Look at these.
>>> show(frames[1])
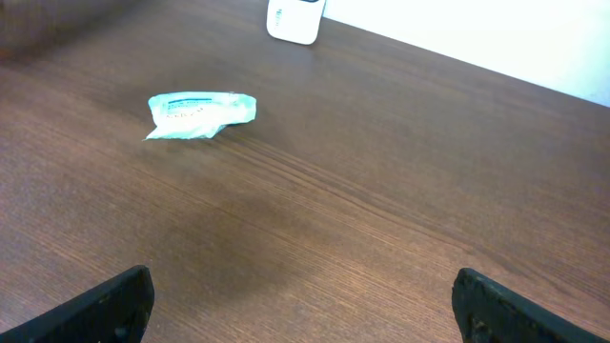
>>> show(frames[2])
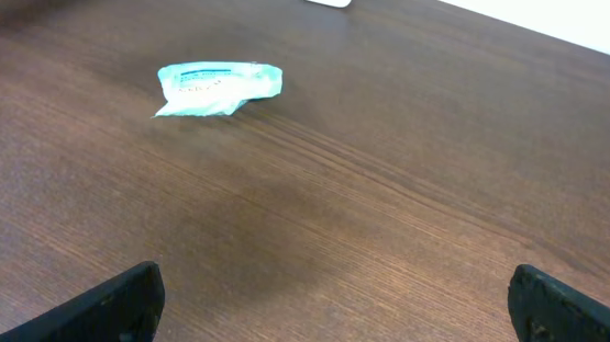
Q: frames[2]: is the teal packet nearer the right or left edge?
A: left
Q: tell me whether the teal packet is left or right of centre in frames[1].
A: left
